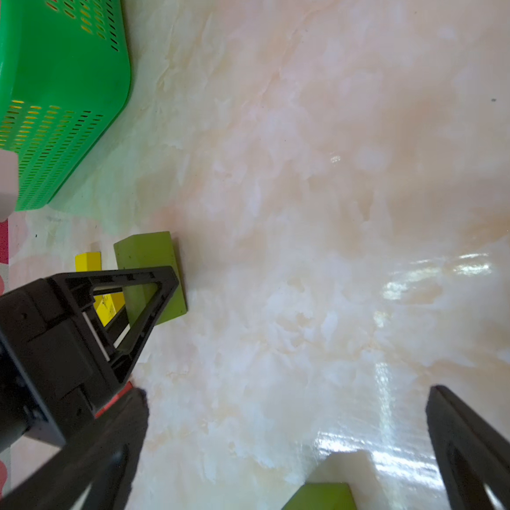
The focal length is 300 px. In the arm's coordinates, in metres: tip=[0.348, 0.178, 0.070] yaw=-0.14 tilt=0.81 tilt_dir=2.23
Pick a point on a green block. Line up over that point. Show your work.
Green block: at (147, 250)
Spot straight below the gripper: (361, 355)
Error right in the image ≈ -0.149 m
Error up in the image ≈ 0.050 m
Image right, in the arm's axes = (cos(yaw), sin(yaw)) = (cos(-0.14), sin(-0.14)) = (0.990, -0.140)
Image up, in the arm's axes = (-sin(yaw), cos(yaw)) = (0.140, 0.990)
Move = error right × image right + error up × image up = -0.149 × (0.990, -0.140) + 0.050 × (0.140, 0.990) = (-0.141, 0.070) m
New position = tip + move = (0.348, 0.178) + (-0.141, 0.070) = (0.207, 0.248) m
Distance to move = √((-0.141)² + 0.070²) = 0.157 m
Lined up before moving (within 0.02 m)? 0.157 ≥ 0.02, so no
